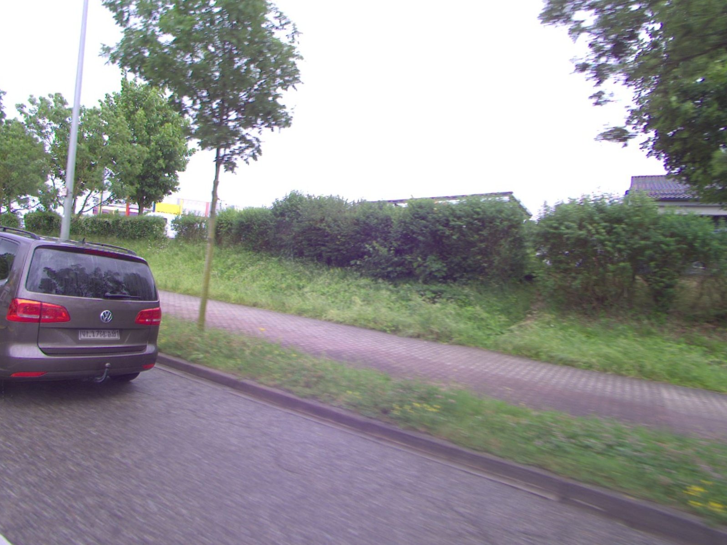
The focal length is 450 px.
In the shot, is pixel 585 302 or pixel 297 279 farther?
pixel 297 279

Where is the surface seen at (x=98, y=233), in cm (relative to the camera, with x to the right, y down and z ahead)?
(-1684, -241, 2813)

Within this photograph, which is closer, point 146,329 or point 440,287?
point 146,329

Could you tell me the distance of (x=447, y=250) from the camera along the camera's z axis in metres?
15.2

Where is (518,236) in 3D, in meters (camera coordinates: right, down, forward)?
(4.63, -1.02, 13.58)

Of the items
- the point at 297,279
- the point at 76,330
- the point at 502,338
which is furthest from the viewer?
the point at 297,279

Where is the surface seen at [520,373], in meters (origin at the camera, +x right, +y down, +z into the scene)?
(2.95, 1.83, 8.46)

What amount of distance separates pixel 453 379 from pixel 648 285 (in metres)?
8.17

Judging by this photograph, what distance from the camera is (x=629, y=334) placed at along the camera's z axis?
11389 millimetres

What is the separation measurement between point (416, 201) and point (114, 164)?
21002 millimetres

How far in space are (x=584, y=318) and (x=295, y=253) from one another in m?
11.3

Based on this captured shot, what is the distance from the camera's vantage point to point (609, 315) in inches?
506

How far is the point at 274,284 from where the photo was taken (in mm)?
16885

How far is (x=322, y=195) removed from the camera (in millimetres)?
18955

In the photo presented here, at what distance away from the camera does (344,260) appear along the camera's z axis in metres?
18.0

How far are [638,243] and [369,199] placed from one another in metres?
10.4

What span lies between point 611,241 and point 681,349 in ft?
9.83

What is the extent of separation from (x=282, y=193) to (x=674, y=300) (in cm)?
1420

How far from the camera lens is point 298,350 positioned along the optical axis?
840 cm

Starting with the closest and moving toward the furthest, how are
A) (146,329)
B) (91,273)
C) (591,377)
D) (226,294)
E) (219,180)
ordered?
(146,329)
(91,273)
(219,180)
(591,377)
(226,294)

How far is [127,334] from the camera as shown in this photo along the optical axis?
4178mm

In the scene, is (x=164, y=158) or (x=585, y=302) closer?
(x=585, y=302)

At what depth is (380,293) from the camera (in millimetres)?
15204
